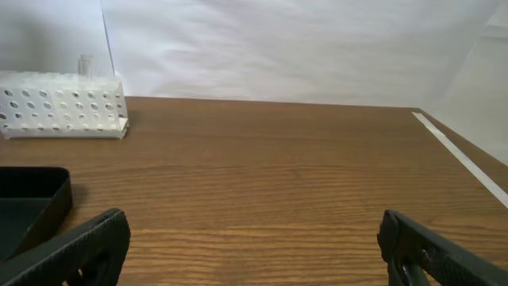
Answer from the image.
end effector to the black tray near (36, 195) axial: 17.1 cm
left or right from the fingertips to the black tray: left
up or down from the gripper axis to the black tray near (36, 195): down
